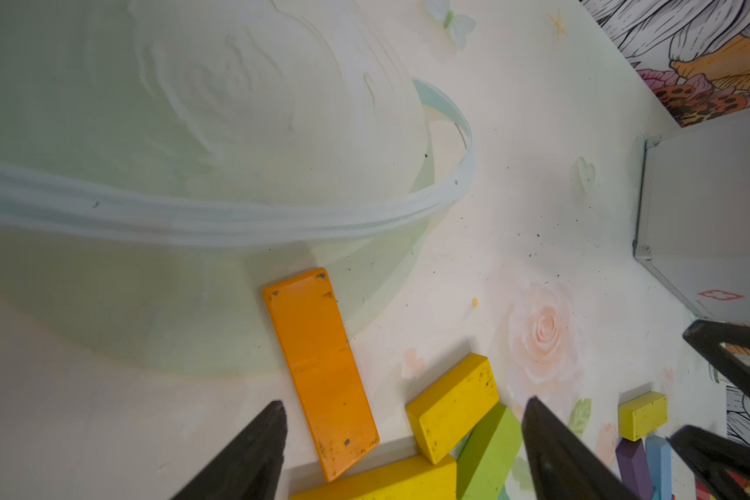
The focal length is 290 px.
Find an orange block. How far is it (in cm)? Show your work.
Pixel: (300, 299)
Edges: (292, 277), (356, 462)
Apparent span = √((356 - 292)² + (462 - 277)²) = 196 px
Real span ≈ 9.2 cm
Depth = focal length × real span / apparent span = 290 × 9.2 / 196 = 13.6 cm
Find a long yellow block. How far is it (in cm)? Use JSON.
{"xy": [641, 414], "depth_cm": 31.4}
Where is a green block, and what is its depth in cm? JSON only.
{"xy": [491, 450], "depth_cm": 19.7}
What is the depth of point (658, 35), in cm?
33.7
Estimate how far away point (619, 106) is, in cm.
34.8
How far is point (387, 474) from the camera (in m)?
0.160
